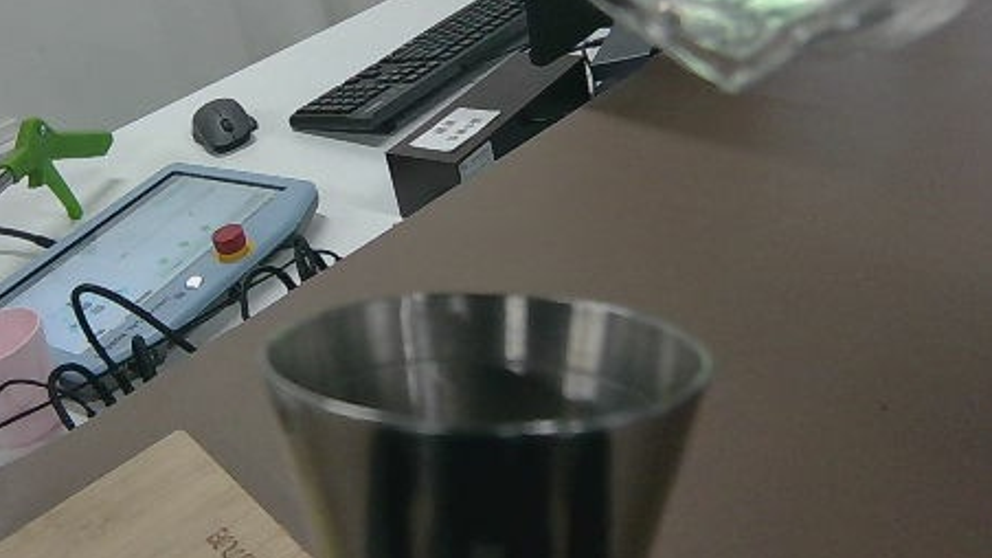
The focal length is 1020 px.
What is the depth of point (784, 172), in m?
0.664
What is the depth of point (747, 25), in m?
0.097
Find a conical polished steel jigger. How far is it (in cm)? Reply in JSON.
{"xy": [486, 444], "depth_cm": 9.4}
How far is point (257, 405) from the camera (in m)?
0.567
